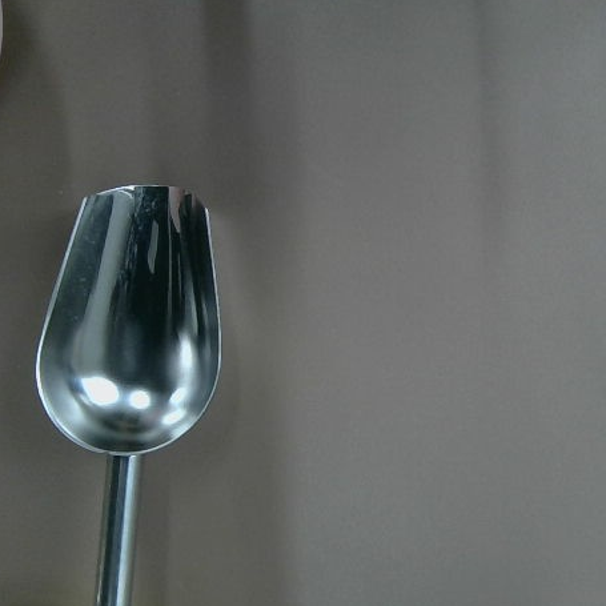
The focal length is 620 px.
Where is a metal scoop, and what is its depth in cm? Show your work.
Pixel: (129, 344)
Opposite edges: (37, 385), (193, 424)
Size in the image = √((193 - 37)² + (424 - 385)²) = 161 px
True size ≈ 8.6 cm
Depth = focal length × true size / size in the image = 620 × 8.6 / 161 = 33.1 cm
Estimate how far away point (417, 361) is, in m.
0.36
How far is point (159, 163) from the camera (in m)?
0.36
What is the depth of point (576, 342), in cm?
36.2
